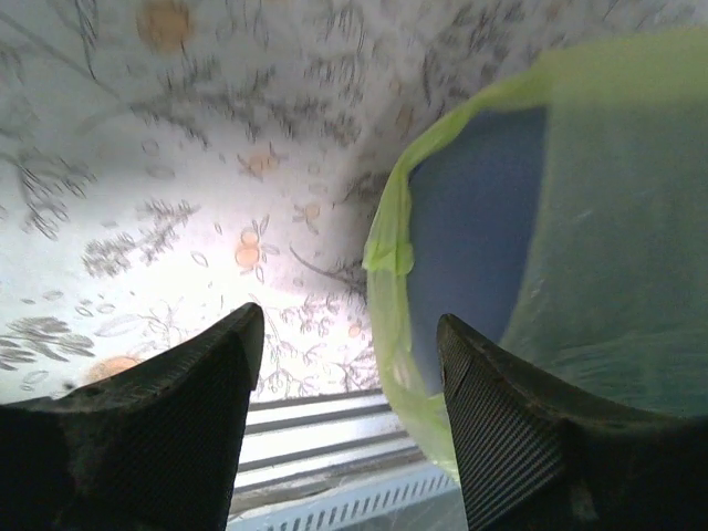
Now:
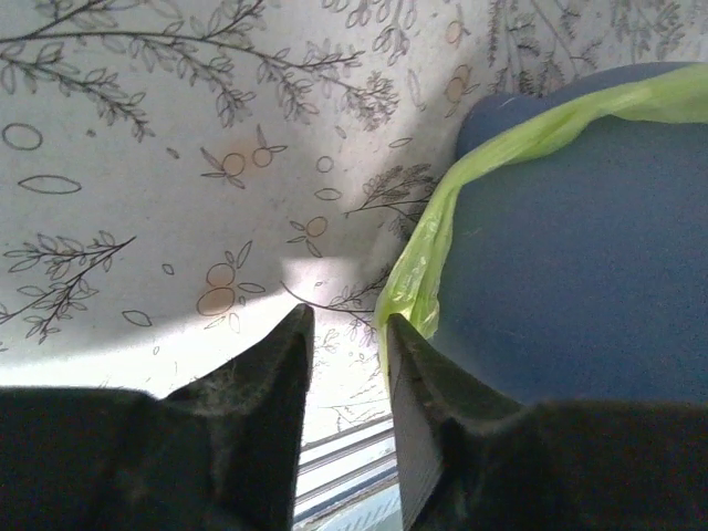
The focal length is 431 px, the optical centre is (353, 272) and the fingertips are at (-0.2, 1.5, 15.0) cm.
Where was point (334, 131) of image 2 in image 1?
[318, 148]
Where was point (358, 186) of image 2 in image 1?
[339, 185]
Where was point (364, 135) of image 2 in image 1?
[339, 151]
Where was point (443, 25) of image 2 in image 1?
[385, 84]
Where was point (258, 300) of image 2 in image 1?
[275, 259]
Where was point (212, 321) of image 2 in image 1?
[245, 270]
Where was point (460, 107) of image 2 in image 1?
[410, 134]
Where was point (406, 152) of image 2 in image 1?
[373, 163]
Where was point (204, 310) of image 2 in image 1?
[240, 261]
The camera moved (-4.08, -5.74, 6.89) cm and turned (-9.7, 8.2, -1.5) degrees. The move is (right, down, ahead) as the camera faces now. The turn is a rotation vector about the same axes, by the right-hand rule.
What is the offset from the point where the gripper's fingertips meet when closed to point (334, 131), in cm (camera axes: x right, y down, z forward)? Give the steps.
Same point in image 1: (318, 148)
Lens distortion: small
Without the rotation = (318, 148) rotated by (9.7, -8.2, 1.5) degrees = (255, 58)
Shift in x = 255 - 334 = -79 px
Pixels from centre = 255 - 353 = -98 px
Depth = (focal length * move right - pixels from centre * move ahead) / shift = (431 * (-4.08) - (-98) * 6.89) / (-79) = (-1758.48 - (-675.22)) / (-79) = -1083.26 / (-79) = 13.7 cm
Right of the camera = (x - centre x) * depth / focal length = (334 - 353) * 13.7 / 431 = -0.6 cm
Down from the camera = (y - centre y) * depth / focal length = (131 - 272) * 13.7 / 431 = -4.5 cm
Offset = (right, down, depth) - fingertips = (-0.6, -4.5, 13.7) - (-0.2, 1.5, 15.0) = (-0.4, -6.0, -1.3) cm
Between the fingers? no
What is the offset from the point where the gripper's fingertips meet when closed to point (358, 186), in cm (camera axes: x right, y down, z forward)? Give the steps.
Same point in image 1: (339, 185)
Lens distortion: small
Without the rotation = (339, 185) rotated by (9.7, -8.2, 1.5) degrees = (278, 102)
Shift in y = 102 - 186 = -84 px
Pixels from centre = 102 - 272 = -170 px
Depth = (focal length * move down - pixels from centre * move ahead) / shift = (431 * (-5.74) - (-170) * 6.89) / (-84) = (-2473.94 - (-1171.3)) / (-84) = -1302.64 / (-84) = 15.5 cm
Right of the camera = (x - centre x) * depth / focal length = (358 - 353) * 15.5 / 431 = 0.2 cm
Down from the camera = (y - centre y) * depth / focal length = (186 - 272) * 15.5 / 431 = -3.1 cm
Offset = (right, down, depth) - fingertips = (0.2, -3.1, 15.5) - (-0.2, 1.5, 15.0) = (0.4, -4.6, 0.5) cm
Between the fingers? no
